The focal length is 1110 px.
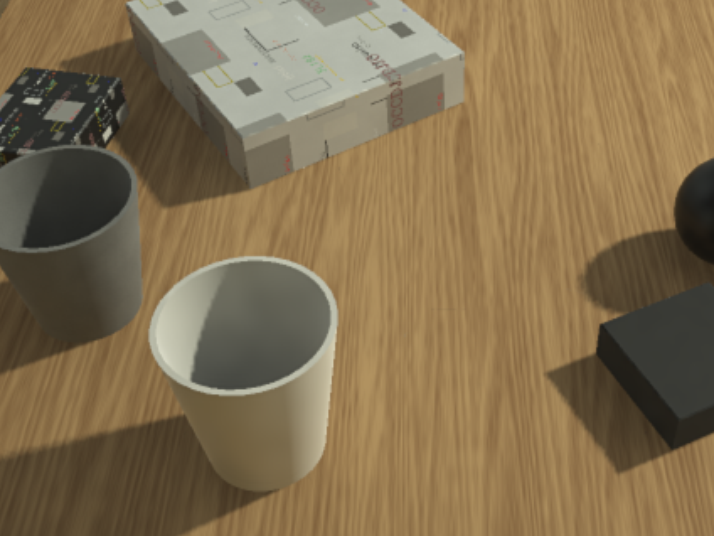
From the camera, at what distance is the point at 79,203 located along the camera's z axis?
626mm

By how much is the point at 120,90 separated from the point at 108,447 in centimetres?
27.9

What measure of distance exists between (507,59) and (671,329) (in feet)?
0.96

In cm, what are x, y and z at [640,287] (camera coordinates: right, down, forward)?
(16.0, 1.1, 61.6)

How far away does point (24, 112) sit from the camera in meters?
0.72

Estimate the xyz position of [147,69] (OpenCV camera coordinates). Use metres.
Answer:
(-0.151, -0.143, 0.800)

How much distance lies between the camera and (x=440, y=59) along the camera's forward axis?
716 mm

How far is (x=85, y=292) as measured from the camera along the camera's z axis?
0.58 m

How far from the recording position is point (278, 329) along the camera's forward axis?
0.55 m

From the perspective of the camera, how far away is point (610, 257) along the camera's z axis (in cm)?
63.5

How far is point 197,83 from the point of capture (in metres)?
0.71

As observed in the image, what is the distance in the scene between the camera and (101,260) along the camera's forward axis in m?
0.57

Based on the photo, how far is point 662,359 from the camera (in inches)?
21.51

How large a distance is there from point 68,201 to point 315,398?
21.4cm

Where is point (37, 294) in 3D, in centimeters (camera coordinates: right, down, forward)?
(-16.5, 1.3, 57.9)
